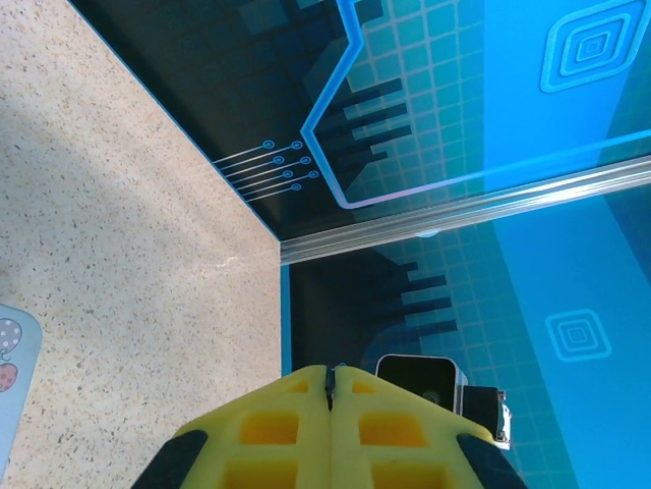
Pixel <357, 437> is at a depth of 62 millimeters.
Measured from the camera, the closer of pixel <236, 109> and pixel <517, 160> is pixel <236, 109>.
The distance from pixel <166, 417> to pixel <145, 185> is 245 millimeters.
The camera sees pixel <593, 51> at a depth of 514 millimeters.
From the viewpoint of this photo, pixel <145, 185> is 439 millimeters away.
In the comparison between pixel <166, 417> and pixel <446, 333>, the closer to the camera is pixel <166, 417>.
